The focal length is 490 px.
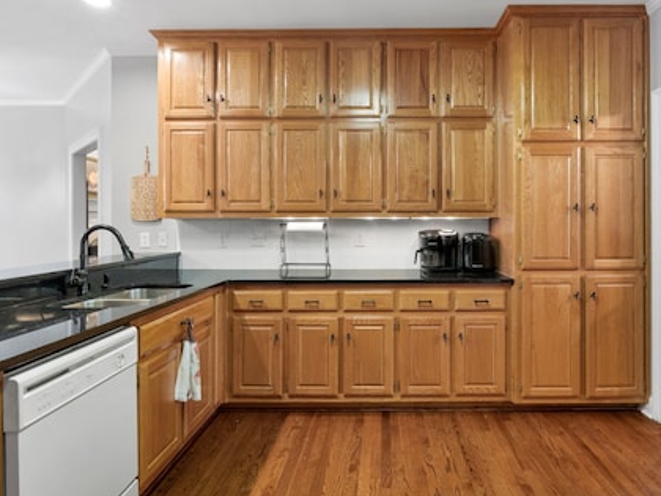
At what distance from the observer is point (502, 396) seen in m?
3.09

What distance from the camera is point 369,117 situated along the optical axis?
3.37 metres

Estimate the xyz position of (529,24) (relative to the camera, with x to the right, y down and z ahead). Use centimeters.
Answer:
(127, -142, 294)

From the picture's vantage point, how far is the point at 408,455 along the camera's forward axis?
2588 mm

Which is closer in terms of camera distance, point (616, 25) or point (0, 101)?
point (616, 25)

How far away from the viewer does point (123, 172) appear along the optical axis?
3.96m

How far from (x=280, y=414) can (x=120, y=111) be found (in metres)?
2.60

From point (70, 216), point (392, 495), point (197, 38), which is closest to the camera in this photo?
point (392, 495)

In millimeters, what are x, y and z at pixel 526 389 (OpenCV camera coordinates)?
(1255, 903, 3020)

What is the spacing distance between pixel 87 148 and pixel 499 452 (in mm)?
4687

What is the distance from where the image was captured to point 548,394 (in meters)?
3.01

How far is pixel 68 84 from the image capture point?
5.08m

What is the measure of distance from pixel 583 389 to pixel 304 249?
2.18m

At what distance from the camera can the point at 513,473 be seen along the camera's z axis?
2.35 meters

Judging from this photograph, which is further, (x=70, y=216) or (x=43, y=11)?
(x=70, y=216)

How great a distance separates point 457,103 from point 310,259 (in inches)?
62.3

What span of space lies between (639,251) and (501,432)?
143cm

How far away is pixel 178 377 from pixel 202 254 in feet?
5.15

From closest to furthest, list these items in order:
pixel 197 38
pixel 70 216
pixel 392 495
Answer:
pixel 392 495 < pixel 197 38 < pixel 70 216

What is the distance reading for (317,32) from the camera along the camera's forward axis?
3.37 meters

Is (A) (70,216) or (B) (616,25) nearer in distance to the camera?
(B) (616,25)

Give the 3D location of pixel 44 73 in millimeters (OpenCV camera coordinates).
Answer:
(-2567, -1596, 4707)

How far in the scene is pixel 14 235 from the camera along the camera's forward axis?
5.86 m
